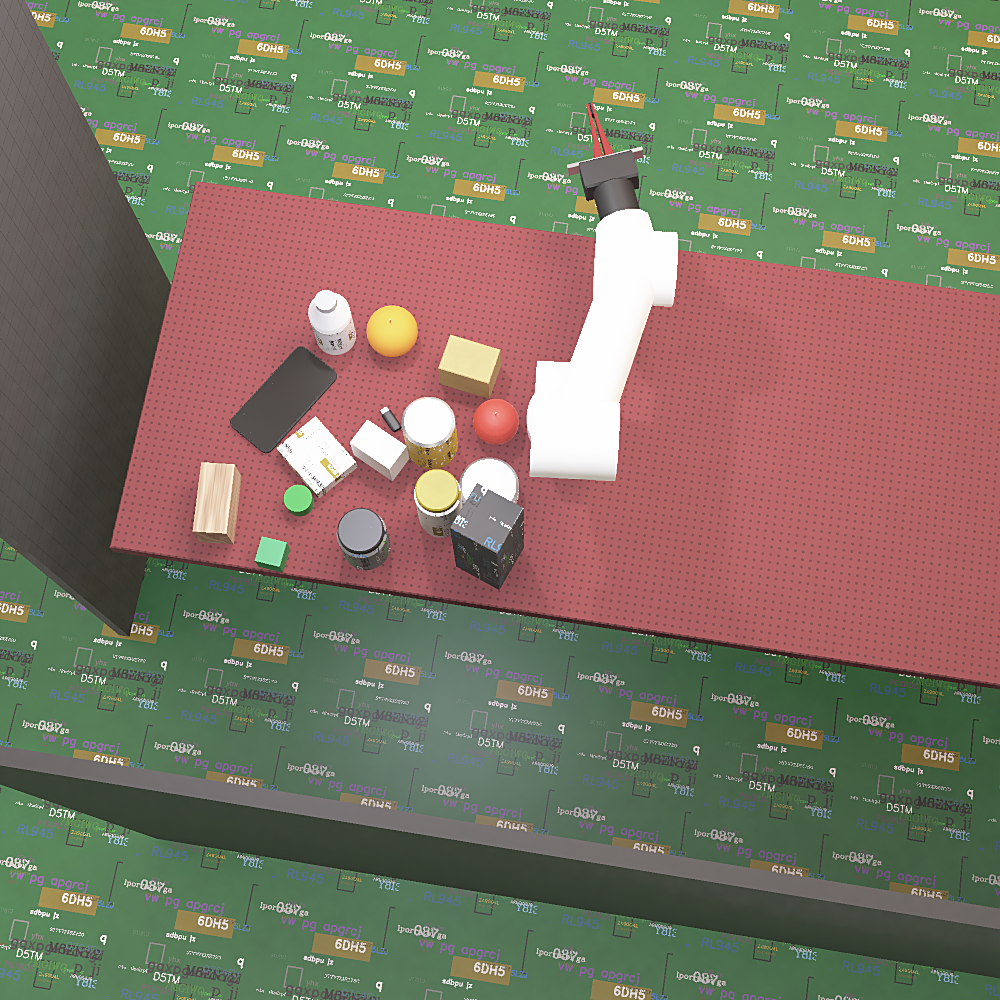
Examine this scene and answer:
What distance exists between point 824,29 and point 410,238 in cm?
133.4

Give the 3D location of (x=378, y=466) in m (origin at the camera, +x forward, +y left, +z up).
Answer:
(2.289, 0.172, 0.047)

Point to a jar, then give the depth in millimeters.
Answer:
(437,502), 2163 millimeters

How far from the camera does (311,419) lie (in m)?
2.344

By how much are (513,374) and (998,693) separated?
1.186m

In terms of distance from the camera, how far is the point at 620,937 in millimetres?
2827

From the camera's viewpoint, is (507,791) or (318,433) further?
(507,791)

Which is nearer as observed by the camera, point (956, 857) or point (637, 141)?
point (956, 857)

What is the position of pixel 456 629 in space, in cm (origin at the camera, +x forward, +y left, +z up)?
(298.3, 8.0, -23.9)

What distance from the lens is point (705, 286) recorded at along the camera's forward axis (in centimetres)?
239.4

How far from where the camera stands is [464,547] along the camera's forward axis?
213.8cm

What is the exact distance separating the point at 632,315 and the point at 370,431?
413 millimetres

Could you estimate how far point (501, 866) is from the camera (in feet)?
6.470

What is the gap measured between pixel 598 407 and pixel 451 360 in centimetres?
34.2

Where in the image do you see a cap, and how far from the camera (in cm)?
[299,500], 228.4 cm

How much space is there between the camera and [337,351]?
235.9 cm

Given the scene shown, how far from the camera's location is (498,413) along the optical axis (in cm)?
228.0

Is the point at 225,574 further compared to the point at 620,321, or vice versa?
the point at 225,574

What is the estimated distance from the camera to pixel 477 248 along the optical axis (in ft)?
7.927
